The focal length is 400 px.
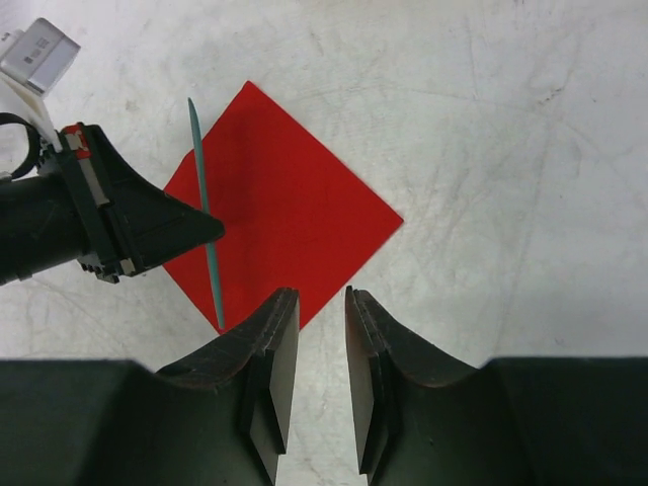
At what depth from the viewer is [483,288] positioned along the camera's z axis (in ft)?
1.021

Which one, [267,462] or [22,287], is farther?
[22,287]

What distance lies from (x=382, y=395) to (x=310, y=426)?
31.2 centimetres

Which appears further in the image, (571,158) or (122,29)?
(122,29)

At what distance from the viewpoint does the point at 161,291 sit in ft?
1.348

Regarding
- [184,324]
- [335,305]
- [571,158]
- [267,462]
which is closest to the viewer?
[267,462]

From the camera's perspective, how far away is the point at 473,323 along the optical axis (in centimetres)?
31.3

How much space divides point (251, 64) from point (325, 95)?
0.085 metres

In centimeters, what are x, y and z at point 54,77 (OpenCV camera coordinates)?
(-15.5, -9.5, 22.7)

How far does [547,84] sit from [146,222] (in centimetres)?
31.1

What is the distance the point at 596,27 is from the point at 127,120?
43.7cm

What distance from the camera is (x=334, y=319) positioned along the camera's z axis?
35.0cm

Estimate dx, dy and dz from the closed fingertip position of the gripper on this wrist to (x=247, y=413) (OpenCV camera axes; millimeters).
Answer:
(-9, 8, -87)

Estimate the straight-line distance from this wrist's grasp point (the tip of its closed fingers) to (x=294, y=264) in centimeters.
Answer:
21.3

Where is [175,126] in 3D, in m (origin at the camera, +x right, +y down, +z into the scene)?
(-0.151, -0.119, 0.408)

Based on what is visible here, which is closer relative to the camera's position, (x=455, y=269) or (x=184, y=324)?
(x=455, y=269)

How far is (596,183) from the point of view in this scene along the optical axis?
287 millimetres

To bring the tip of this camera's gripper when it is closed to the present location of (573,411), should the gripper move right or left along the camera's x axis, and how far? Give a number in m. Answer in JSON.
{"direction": "right", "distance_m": 0.022}

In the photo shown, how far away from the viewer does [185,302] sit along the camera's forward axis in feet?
1.315

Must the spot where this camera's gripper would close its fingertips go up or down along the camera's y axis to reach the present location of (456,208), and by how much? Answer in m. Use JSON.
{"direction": "up", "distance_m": 0.046}

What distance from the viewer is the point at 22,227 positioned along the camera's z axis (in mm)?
219

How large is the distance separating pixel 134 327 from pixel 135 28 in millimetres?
323

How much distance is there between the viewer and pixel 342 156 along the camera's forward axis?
1.148 ft

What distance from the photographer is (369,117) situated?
34.3 centimetres

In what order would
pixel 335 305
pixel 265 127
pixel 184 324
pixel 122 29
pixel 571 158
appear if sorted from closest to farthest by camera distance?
1. pixel 571 158
2. pixel 335 305
3. pixel 265 127
4. pixel 184 324
5. pixel 122 29

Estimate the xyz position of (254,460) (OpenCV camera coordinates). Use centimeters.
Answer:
(-1.2, 3.9, 7.0)

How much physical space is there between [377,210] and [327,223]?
0.045 metres
